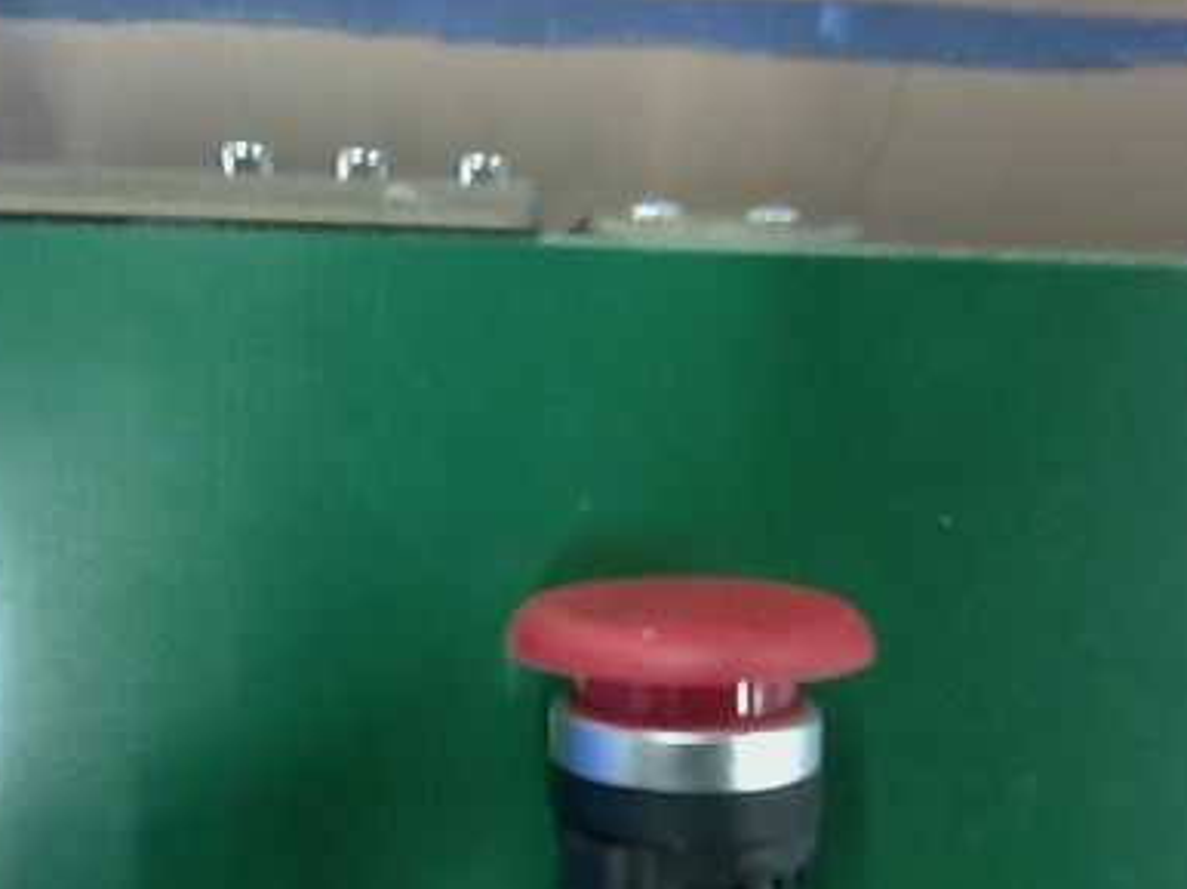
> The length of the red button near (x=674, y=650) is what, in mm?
around 41 millimeters
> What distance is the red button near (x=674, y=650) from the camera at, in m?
That's 0.152 meters.
